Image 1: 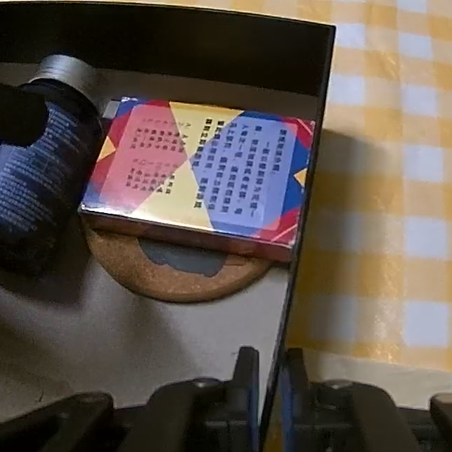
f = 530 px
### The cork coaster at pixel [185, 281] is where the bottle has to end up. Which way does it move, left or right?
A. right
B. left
A. right

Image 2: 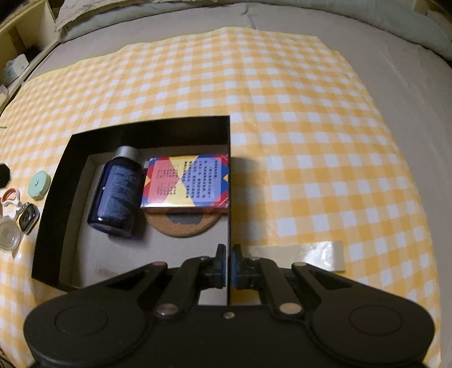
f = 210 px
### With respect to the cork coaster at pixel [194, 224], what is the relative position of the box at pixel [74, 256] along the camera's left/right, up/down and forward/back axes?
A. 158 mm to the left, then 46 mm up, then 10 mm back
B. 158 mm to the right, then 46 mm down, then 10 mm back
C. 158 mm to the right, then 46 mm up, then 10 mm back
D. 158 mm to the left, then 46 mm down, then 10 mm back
D. 158 mm to the left, then 46 mm down, then 10 mm back

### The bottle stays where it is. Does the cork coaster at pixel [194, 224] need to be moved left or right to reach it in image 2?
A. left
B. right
A. left

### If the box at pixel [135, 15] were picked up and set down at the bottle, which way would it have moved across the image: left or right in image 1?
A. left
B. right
A. left

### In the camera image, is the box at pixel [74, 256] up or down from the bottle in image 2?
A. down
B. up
A. down

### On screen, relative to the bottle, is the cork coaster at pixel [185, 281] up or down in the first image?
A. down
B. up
A. down

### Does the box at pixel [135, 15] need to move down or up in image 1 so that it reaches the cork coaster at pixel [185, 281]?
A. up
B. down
B. down

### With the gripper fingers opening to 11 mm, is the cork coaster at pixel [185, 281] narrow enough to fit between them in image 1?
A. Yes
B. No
B. No

